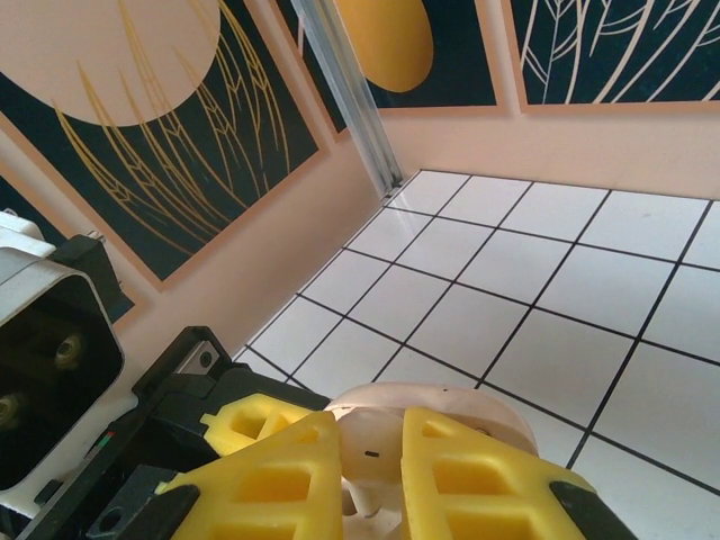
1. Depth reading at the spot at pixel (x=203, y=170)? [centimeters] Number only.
58.7
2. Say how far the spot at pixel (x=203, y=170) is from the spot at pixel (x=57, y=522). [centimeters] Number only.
52.8
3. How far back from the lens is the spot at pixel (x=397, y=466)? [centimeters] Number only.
8.9
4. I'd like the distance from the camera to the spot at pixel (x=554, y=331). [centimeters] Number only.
42.9
